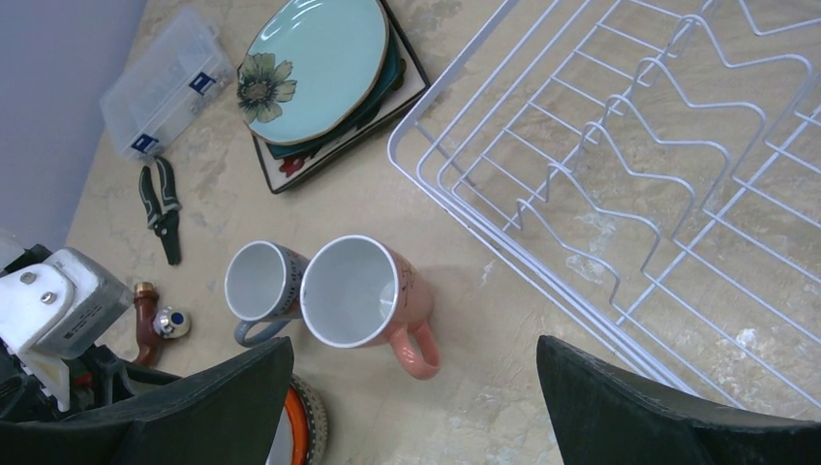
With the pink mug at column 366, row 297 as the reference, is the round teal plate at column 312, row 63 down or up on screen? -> up
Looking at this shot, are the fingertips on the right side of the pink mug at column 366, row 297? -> yep
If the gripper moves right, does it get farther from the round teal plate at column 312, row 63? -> yep
